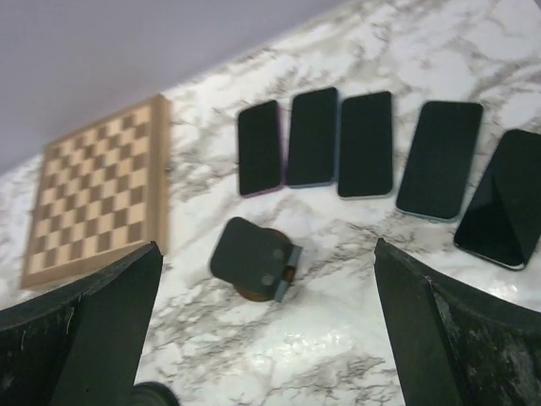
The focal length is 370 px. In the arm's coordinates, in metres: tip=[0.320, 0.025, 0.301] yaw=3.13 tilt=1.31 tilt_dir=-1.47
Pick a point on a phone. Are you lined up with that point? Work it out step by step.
Phone: at (527, 172)
Spot straight below the gripper: (384, 321)
Gap right in the picture: about 0.166 m
Gap up in the picture: about 0.140 m
Picture right, in the arm's axes = (cos(yaw), sin(yaw)) = (cos(3.13), sin(3.13)) = (-1.000, 0.012)
Picture up, in the arm's axes = (-sin(yaw), cos(yaw)) = (-0.012, -1.000)
Move = gap right * picture right + gap up * picture up = 0.166 * (-1.000, 0.012) + 0.140 * (-0.012, -1.000) = (-0.168, -0.138) m
Goal = tip + move = (0.320, 0.025) + (-0.168, -0.138) = (0.152, -0.113) m
Length of the move = sqrt((-0.168)^2 + (-0.138)^2) = 0.217 m
Lined up (within 0.02 m)? 0.217 >= 0.02, so no
